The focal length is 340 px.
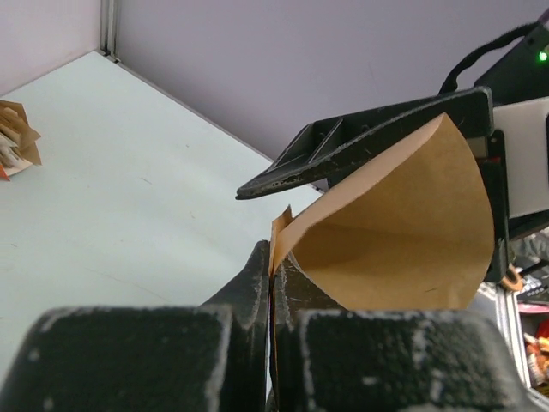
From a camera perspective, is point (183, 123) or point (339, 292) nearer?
point (339, 292)

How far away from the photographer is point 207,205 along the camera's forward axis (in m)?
0.698

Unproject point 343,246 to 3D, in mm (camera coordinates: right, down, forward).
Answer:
(28, 16, 141)

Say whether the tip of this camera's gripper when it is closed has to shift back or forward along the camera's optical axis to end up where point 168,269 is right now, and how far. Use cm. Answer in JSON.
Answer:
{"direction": "forward", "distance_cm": 44.3}

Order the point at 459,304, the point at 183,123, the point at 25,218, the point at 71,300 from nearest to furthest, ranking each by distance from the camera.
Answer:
the point at 459,304, the point at 71,300, the point at 25,218, the point at 183,123

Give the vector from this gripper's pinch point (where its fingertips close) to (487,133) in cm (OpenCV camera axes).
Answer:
(9.8, -5.2, 0.3)

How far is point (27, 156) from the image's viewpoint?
0.569 metres

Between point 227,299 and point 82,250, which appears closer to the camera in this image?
point 227,299

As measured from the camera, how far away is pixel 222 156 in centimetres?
79.1

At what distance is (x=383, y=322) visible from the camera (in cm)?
3.4

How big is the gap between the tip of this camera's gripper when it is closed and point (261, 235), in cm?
56.7

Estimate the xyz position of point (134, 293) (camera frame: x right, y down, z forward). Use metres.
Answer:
(-0.235, 0.140, 0.546)

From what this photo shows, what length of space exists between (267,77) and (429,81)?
34.8 cm

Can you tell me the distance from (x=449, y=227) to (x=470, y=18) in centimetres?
60.9

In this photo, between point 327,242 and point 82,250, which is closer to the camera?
point 327,242

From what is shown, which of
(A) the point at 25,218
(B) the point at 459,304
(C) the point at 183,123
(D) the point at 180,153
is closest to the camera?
(B) the point at 459,304

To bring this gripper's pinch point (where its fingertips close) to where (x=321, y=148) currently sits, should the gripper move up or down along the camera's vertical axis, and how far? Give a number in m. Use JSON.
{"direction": "up", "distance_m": 0.051}

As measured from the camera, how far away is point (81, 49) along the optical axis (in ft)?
2.556

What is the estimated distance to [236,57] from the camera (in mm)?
765

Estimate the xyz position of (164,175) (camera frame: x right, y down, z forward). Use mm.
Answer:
(-235, -68, 694)

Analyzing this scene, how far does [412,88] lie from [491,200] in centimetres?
59.6

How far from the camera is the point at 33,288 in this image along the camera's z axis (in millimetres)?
490

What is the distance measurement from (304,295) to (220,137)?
774 millimetres

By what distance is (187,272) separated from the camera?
0.603 m

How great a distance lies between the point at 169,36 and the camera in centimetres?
78.6

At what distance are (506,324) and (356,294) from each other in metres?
0.987

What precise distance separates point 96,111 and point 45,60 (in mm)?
143
